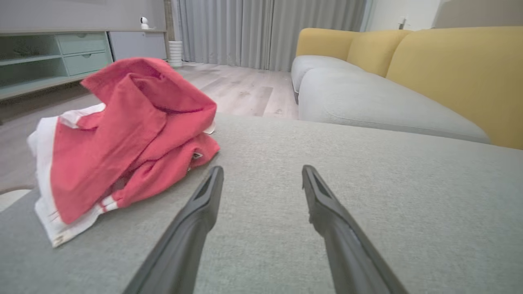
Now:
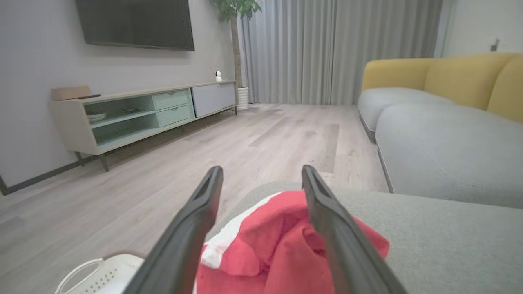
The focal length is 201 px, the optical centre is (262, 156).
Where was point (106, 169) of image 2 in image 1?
[1, 122]
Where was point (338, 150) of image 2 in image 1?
[267, 109]
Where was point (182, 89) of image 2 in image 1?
[96, 32]
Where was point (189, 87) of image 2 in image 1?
[106, 31]
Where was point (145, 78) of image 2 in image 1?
[47, 15]
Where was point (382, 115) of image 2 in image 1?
[304, 77]
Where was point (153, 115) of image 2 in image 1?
[59, 60]
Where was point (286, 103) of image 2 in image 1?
[225, 65]
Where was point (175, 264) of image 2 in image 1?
on the gripper
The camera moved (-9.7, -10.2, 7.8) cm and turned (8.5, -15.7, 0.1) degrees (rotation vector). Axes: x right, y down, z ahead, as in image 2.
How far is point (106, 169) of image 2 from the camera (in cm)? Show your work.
In image 1: (1, 122)
Lens distortion: too large to triangulate
Depth by eye ≈ 138.2 cm
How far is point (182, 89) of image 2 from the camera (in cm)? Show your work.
In image 1: (96, 32)
Lens distortion: too large to triangulate
Depth by eye ≈ 192.7 cm
